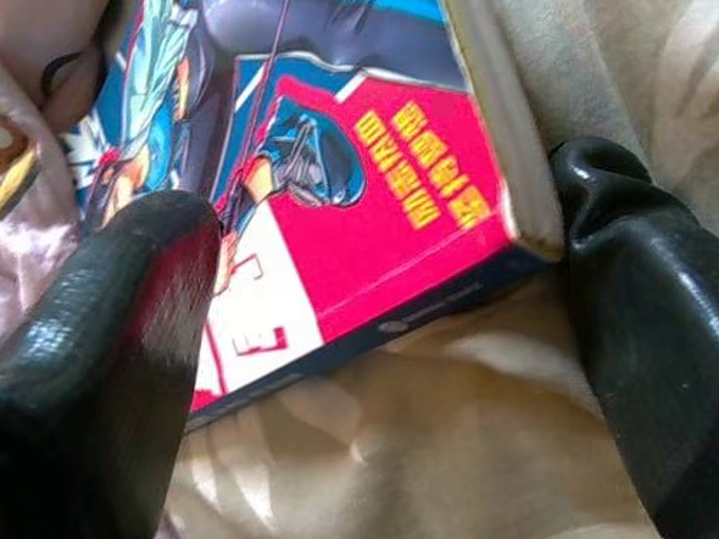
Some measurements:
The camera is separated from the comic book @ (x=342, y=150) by 0.11 meters.
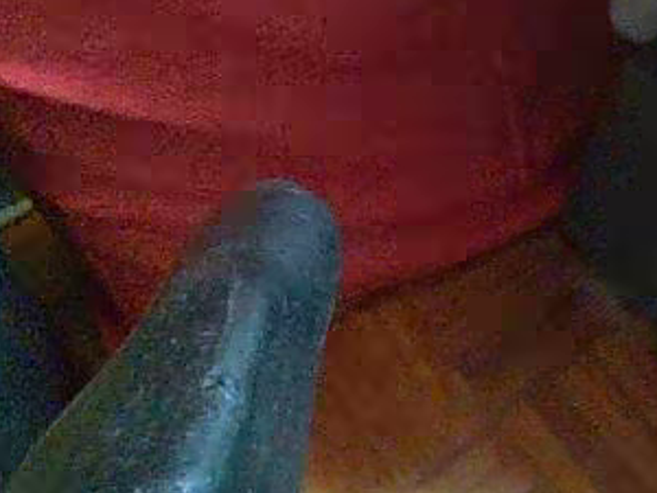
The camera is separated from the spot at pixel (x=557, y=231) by 0.64 meters.
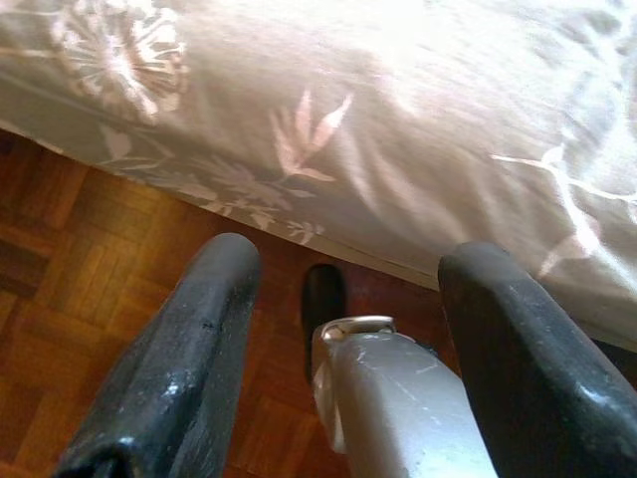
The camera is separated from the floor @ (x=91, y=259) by 0.69 meters.
